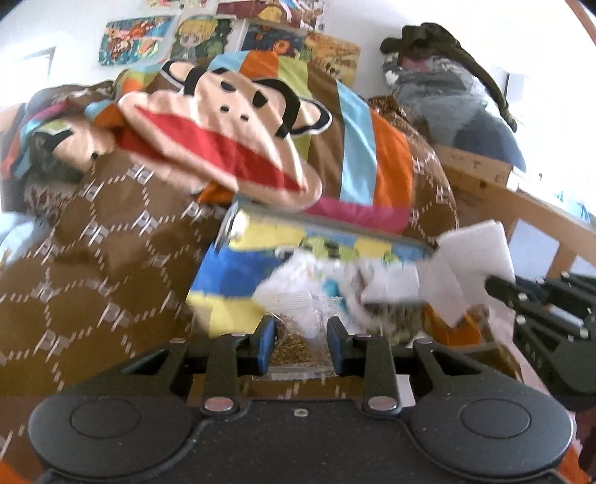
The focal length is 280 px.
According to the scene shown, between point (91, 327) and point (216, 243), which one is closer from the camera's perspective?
point (91, 327)

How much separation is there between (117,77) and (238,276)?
0.536 m

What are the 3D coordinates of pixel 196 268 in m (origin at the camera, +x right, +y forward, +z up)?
(-0.127, 0.318, -0.016)

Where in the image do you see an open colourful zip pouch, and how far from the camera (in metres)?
[226, 274], 0.313 metres

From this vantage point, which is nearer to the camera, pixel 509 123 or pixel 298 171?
pixel 298 171

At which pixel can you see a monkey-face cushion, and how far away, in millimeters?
[230,129], 391 millimeters

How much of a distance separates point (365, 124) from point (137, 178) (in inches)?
16.52

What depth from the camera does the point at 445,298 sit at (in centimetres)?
24.7

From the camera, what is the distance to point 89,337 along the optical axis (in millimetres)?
183

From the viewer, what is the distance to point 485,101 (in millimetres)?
766

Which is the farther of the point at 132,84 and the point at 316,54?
the point at 316,54

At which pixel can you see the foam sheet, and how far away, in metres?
[473, 253], 0.210 metres

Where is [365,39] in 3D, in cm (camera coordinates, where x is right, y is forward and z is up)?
(30.1, 98.2, 100.7)

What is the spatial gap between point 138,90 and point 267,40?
0.934 meters

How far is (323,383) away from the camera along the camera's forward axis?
0.224 meters

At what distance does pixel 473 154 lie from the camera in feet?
2.282

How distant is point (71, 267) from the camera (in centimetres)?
24.1

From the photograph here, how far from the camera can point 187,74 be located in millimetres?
391

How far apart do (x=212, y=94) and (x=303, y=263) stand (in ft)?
1.043

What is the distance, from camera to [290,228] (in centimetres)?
44.6
